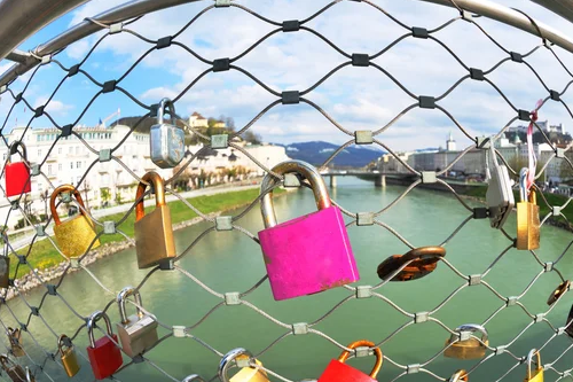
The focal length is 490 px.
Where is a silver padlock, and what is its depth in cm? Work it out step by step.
Location: (497, 189)
Endpoints: (492, 138), (502, 226)
Size in the image = √((502 − 492)² + (226 − 138)²) = 89 px
True size ≈ 6.4 cm
Distance from the camera = focal length × true size / size in the image = 490 × 6.4 / 89 = 35.2 cm
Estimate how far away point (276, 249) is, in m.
0.300
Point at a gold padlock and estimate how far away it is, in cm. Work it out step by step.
Location: (152, 225)
Endpoints: (150, 171), (155, 264)
Size in the image = √((155 − 150)² + (264 − 171)²) = 93 px
True size ≈ 6.2 cm
Distance from the camera = focal length × true size / size in the image = 490 × 6.2 / 93 = 32.7 cm
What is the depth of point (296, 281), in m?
0.298
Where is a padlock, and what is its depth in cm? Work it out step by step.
Location: (305, 242)
Endpoints: (289, 161), (314, 293)
Size in the image = √((314 − 289)² + (293 − 161)²) = 134 px
True size ≈ 8.1 cm
Distance from the camera = focal length × true size / size in the image = 490 × 8.1 / 134 = 29.6 cm
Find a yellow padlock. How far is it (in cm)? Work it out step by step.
Location: (72, 226)
Endpoints: (60, 186), (81, 255)
Size in the image = √((81 − 60)² + (255 − 186)²) = 72 px
True size ≈ 5.9 cm
Distance from the camera = focal length × true size / size in the image = 490 × 5.9 / 72 = 40.2 cm
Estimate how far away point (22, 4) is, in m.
0.277
